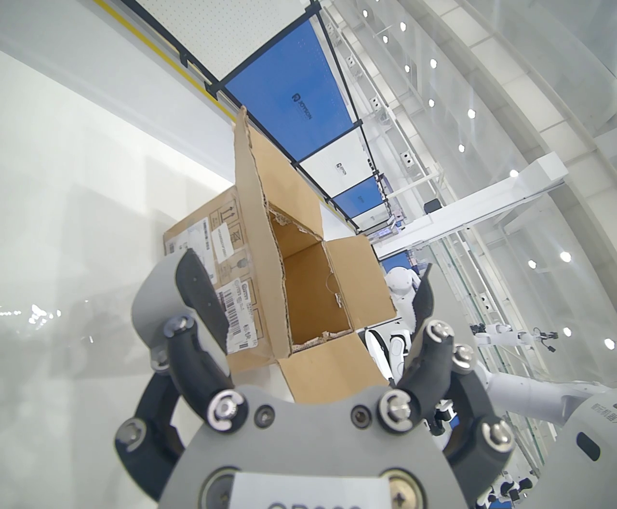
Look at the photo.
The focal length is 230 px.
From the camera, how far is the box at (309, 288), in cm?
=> approximately 57.3 centimeters
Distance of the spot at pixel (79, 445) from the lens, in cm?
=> approximately 18.8 centimeters
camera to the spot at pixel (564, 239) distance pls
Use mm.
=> approximately 4091 millimeters
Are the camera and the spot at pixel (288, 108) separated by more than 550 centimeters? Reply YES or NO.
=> NO
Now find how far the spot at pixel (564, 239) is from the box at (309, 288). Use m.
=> approximately 5.979 meters
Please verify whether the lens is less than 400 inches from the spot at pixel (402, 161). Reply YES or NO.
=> YES
